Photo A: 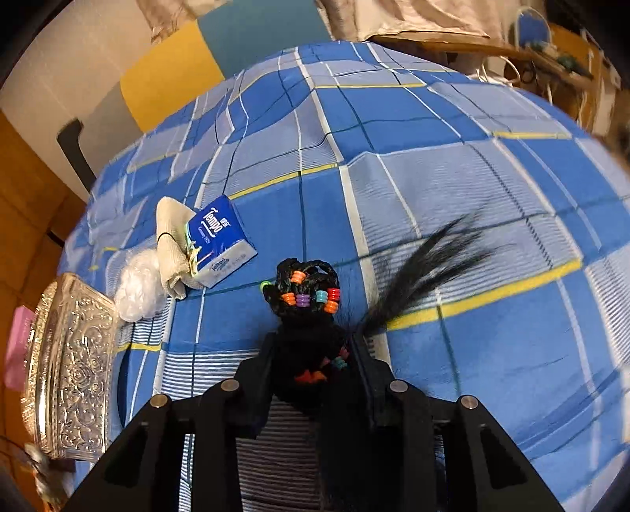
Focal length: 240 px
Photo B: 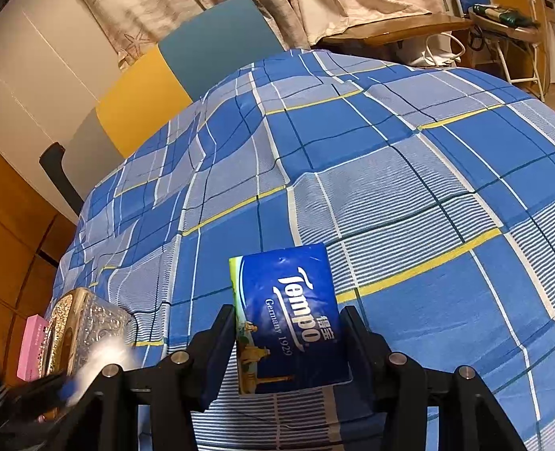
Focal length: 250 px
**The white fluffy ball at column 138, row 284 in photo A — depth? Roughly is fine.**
0.18 meters

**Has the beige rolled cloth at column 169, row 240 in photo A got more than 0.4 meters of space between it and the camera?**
no

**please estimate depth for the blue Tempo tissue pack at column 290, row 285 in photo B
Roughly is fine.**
0.11 meters

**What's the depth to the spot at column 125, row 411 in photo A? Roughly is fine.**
0.15 meters

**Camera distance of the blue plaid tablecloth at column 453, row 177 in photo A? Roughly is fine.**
0.16 meters

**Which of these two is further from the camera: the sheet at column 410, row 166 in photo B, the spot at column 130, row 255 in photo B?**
the spot at column 130, row 255 in photo B

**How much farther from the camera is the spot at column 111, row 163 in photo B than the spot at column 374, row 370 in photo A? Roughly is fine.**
0.78 meters

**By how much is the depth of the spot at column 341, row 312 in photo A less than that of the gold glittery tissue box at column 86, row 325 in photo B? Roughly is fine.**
0.05 meters

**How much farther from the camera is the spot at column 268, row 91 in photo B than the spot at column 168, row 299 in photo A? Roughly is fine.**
0.23 meters

